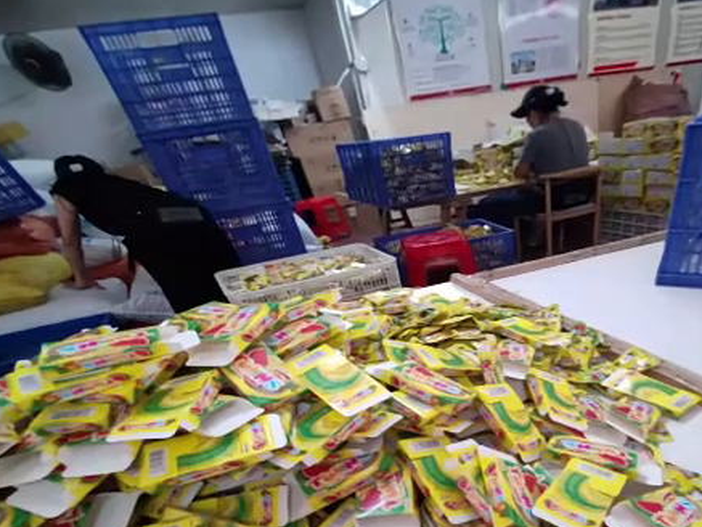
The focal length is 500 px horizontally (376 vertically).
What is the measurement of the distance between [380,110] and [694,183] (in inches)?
161.84

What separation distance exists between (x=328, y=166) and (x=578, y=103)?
101.90 inches

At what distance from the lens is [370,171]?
9.961 ft

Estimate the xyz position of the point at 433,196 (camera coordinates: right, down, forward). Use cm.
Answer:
(49.8, -47.9, 312.9)

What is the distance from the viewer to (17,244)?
3047 millimetres

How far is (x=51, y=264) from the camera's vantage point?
2.883 metres

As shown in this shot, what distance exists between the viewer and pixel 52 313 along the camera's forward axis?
239.4cm

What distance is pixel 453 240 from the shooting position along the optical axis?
92.07 inches

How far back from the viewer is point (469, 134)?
16.239 feet

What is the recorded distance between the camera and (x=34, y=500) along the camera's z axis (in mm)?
403

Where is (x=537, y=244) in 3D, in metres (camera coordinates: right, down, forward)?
(1.227, -0.157, 3.331)

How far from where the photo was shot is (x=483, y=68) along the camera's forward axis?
4.853 meters

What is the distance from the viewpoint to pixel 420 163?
3014mm

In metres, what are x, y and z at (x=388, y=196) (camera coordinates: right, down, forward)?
(0.235, -0.455, 3.058)
